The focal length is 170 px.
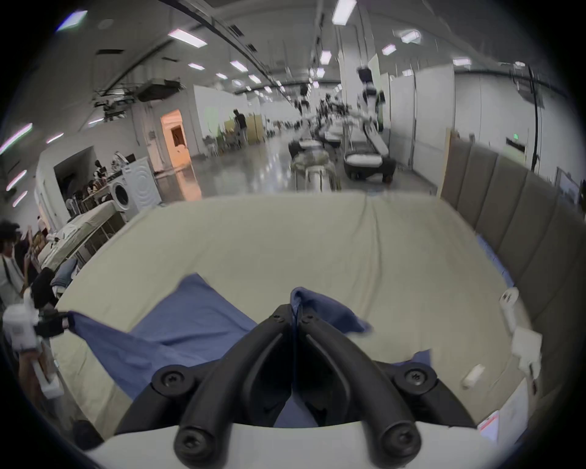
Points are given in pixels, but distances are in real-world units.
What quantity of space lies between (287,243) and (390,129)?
12.394 feet

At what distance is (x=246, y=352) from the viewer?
0.060m

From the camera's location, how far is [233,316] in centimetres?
33.4

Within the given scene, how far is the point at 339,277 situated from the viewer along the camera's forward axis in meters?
0.407

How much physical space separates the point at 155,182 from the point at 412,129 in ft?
14.079

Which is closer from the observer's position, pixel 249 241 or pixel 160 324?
pixel 160 324

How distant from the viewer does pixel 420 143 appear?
200.0 cm

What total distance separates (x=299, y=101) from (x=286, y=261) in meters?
3.424

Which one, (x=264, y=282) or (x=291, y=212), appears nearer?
(x=264, y=282)

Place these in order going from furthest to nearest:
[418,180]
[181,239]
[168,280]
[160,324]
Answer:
1. [418,180]
2. [181,239]
3. [168,280]
4. [160,324]

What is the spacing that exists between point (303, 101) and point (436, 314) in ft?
11.824

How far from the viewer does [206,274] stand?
445 mm

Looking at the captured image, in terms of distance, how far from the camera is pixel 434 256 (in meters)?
0.410

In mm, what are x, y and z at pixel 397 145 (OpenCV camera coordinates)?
(2055, -1759, 2729)

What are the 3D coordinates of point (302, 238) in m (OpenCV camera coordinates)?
(0.029, 0.012, 0.541)

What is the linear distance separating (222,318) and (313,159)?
123.0 cm

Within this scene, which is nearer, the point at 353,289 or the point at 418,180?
the point at 353,289

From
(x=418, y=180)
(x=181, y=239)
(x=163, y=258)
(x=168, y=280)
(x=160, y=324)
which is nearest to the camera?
(x=160, y=324)

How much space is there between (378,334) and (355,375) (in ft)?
1.013

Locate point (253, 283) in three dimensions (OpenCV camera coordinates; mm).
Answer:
(-98, 121, 415)

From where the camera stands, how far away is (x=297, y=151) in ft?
10.494

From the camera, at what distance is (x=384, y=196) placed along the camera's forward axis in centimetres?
74.0

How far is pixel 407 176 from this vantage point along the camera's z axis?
2.263 meters
